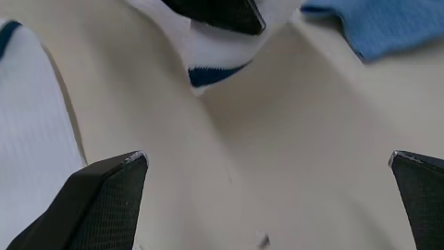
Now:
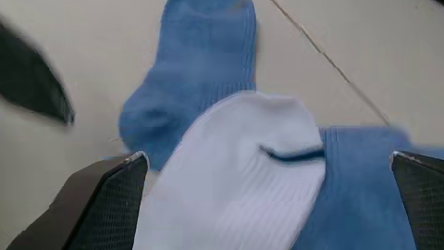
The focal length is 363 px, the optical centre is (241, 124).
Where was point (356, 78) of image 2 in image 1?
out of view
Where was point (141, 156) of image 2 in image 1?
on the gripper
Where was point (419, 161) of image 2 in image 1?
on the gripper
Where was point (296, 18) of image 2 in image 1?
out of view
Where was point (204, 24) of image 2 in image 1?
out of view
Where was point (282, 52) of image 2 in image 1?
out of view
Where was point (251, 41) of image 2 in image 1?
out of view
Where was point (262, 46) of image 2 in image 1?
out of view
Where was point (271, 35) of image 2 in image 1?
out of view
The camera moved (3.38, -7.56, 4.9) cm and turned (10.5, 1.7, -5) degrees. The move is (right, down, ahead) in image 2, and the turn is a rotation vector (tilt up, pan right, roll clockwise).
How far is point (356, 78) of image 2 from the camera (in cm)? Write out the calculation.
Match in image 1: out of view, so can't triangulate
Estimated depth ≈ 27.6 cm
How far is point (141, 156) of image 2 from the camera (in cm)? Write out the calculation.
Match in image 1: it moves with the camera, so can't triangulate
Estimated depth ≈ 10.1 cm
